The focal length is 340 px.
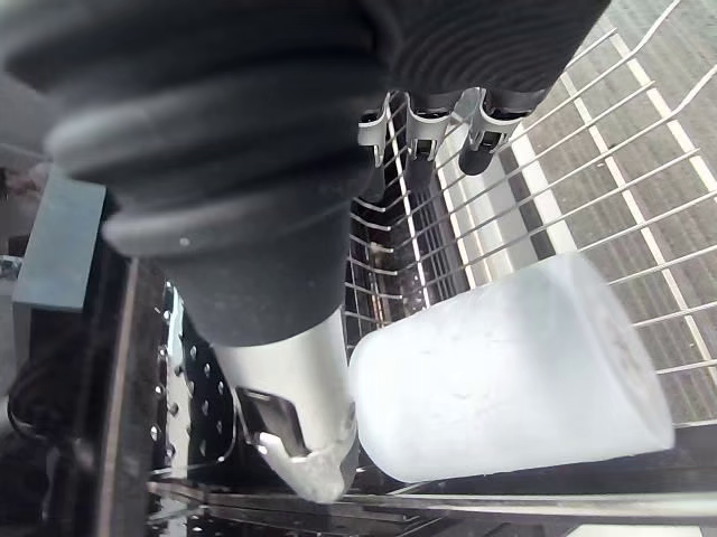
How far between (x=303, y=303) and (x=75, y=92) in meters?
0.045

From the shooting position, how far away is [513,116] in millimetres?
121

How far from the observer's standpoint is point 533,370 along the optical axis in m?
0.110

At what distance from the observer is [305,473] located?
0.083 m

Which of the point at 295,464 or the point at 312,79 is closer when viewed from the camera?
the point at 312,79

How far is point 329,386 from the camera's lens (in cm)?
7.8

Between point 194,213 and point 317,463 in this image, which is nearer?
point 194,213

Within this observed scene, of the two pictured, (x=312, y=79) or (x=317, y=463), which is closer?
(x=312, y=79)

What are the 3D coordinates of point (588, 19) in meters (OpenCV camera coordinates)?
(0.045, -0.049, 0.062)

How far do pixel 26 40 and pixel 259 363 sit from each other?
59 millimetres

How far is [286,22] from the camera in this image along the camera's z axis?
0.144ft

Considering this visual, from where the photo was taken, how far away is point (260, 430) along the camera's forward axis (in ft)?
0.256

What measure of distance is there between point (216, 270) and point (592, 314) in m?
0.107

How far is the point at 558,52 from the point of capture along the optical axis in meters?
0.068

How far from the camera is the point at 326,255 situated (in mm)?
64

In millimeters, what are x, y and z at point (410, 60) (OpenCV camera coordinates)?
(11, -39, 60)

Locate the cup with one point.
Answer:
(511, 376)

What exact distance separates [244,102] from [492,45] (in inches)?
1.90
